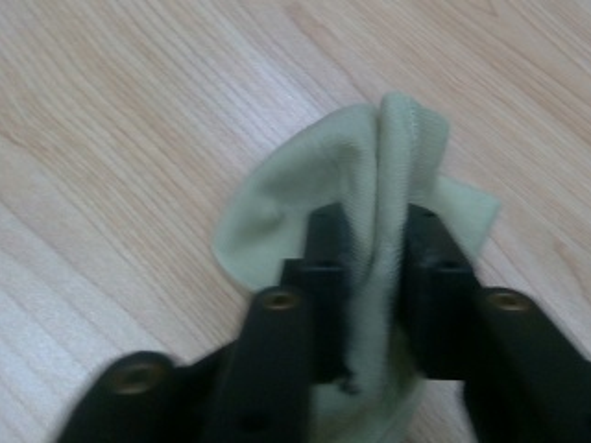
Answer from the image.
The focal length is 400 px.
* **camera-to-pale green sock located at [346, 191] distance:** 9.8cm.
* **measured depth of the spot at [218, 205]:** 11.1cm.
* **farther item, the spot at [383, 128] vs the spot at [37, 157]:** The spot at [37, 157].
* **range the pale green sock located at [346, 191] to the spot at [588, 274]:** 8.3cm.
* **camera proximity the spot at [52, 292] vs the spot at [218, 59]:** The spot at [52, 292].
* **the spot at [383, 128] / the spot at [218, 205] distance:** 4.8cm.
